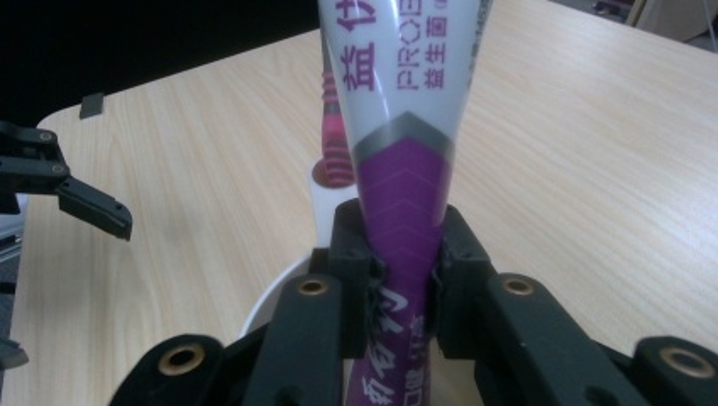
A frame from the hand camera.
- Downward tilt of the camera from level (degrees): 48
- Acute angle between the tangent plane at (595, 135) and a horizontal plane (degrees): 0
